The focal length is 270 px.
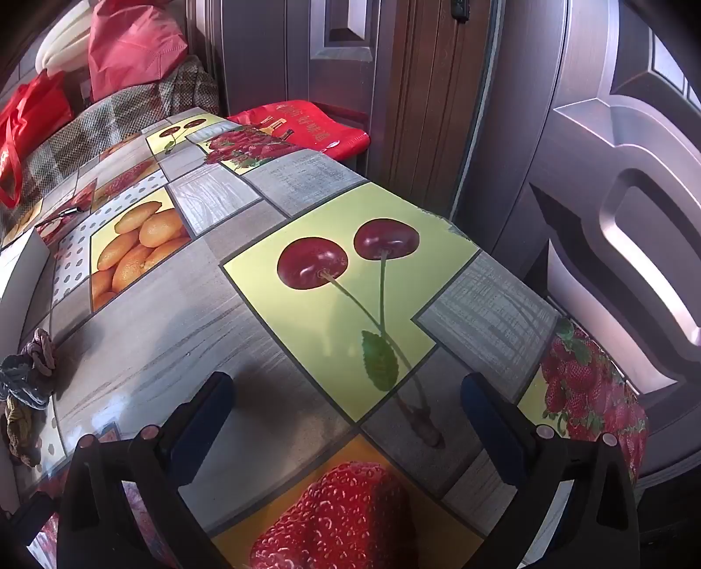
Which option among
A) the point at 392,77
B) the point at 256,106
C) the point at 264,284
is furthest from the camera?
the point at 256,106

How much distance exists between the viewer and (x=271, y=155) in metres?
0.223

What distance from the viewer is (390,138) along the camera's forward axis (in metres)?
0.294

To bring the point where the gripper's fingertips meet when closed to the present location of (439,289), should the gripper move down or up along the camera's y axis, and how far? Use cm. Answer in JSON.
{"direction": "up", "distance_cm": 4.0}

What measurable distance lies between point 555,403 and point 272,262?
6.79 inches

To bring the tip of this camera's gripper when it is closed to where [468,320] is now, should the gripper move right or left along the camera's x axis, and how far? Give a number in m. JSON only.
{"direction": "right", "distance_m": 0.060}

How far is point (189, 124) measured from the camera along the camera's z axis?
32.2 centimetres

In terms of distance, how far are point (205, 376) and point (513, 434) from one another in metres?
0.125

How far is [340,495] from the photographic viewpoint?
8.2 centimetres

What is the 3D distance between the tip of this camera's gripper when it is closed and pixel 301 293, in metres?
0.046

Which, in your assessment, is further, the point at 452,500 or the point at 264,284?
the point at 264,284

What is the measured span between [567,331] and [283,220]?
0.192 meters

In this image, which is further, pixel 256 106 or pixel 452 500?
pixel 256 106

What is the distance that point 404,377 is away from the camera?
0.363ft

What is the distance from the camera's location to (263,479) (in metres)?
0.085

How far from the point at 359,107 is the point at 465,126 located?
324 mm

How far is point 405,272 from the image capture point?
5.62 inches

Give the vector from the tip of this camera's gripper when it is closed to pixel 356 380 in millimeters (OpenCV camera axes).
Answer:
(3, -1, -19)

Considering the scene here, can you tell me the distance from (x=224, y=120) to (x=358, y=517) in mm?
476

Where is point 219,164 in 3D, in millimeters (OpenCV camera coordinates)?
(-126, -130, 222)

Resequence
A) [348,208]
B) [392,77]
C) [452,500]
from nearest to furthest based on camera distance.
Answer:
1. [452,500]
2. [348,208]
3. [392,77]

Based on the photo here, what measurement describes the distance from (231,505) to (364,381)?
7.9cm

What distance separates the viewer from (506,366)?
0.112 m

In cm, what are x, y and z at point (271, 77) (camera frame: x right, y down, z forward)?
(-19.8, -57.2, 51.1)

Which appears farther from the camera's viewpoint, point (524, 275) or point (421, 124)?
point (524, 275)

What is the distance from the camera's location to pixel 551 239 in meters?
0.315

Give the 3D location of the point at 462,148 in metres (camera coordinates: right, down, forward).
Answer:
(0.120, -0.155, 0.233)
